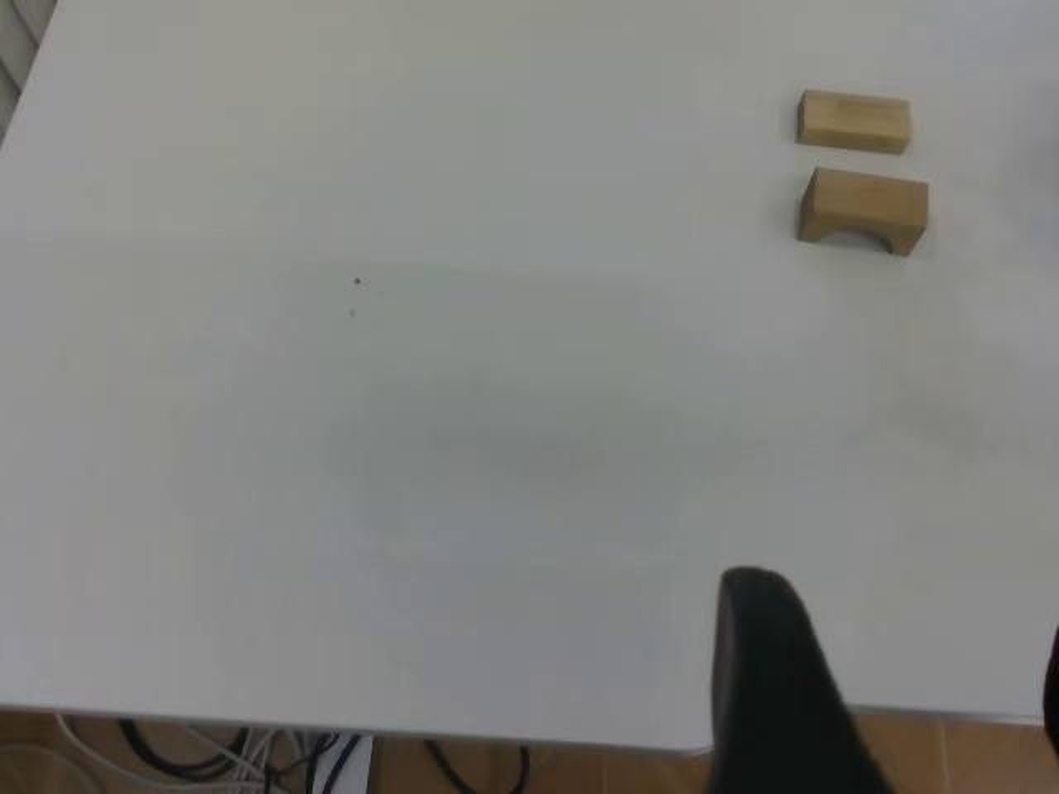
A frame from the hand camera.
the flat block @ column 856, row 121 physical width: 3.3 centimeters
object length the flat block @ column 856, row 121: 6.4 centimeters
the flat block @ column 856, row 121 distance from the arched block @ column 861, row 209: 7.7 centimeters
